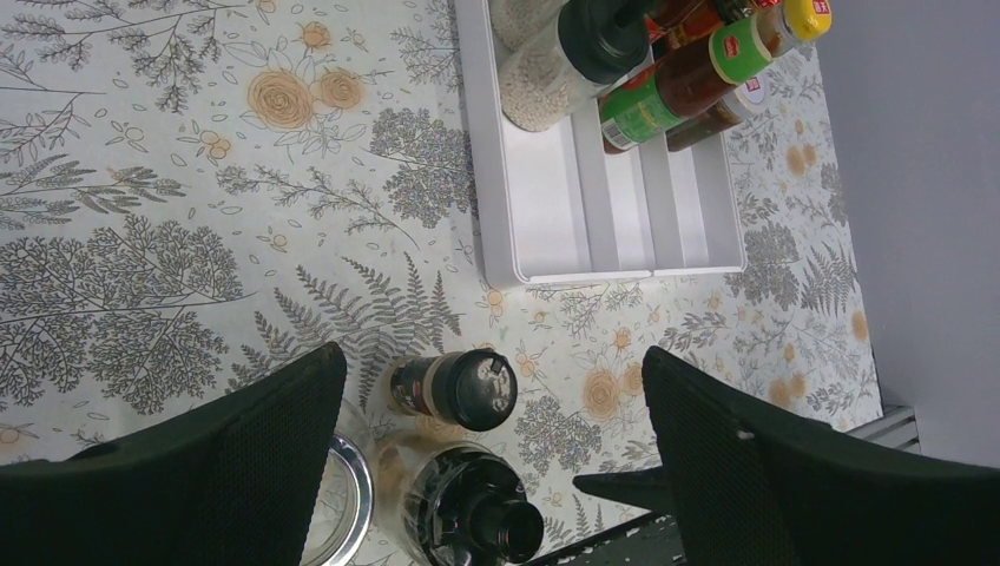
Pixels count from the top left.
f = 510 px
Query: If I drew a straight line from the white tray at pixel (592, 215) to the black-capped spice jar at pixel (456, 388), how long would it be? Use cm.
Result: 23.9 centimetres
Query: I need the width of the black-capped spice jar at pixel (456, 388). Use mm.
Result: 36 millimetres
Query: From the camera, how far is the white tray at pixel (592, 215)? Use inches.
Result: 17.1 inches
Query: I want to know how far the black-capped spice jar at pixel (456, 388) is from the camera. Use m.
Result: 0.247 metres
